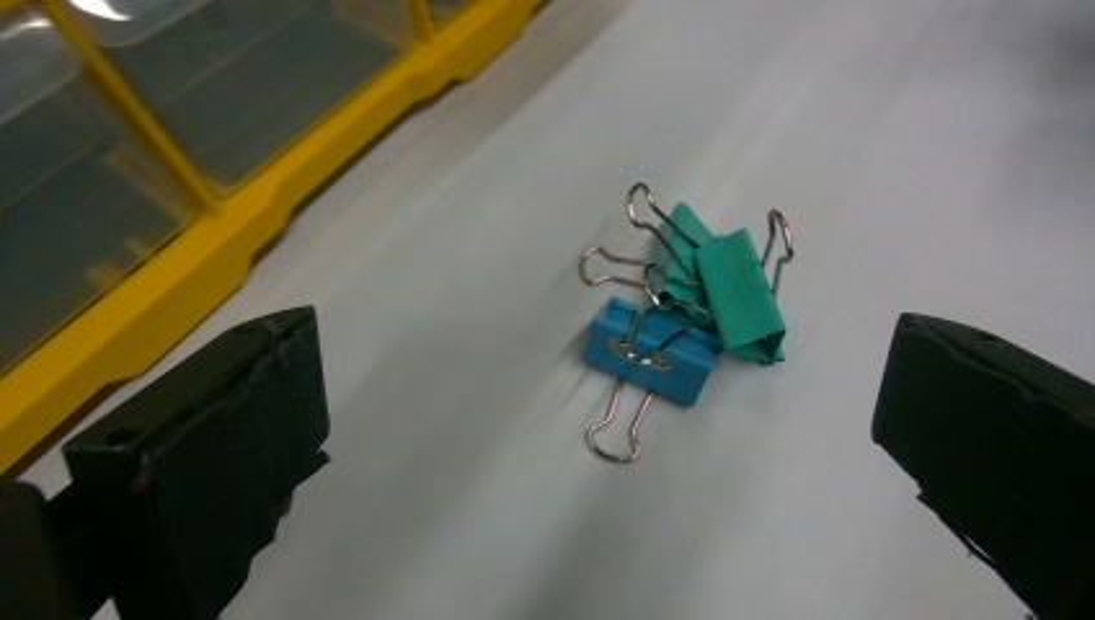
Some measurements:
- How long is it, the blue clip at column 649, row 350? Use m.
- 0.041 metres
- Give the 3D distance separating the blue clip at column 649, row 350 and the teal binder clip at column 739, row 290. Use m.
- 0.037 metres
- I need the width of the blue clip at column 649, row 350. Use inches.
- 1.0 inches
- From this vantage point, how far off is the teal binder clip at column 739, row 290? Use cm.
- 19.0 centimetres
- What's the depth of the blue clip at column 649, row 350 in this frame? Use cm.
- 18.9 centimetres
